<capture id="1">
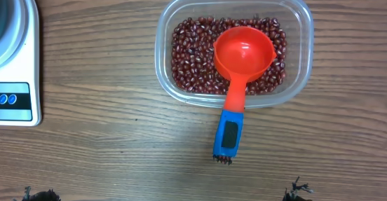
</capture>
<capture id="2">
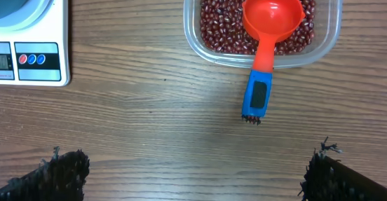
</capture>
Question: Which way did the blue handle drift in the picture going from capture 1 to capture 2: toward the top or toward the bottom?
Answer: Toward the top.

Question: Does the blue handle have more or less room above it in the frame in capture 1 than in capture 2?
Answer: More.

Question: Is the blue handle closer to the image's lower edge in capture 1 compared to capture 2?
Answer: Yes.

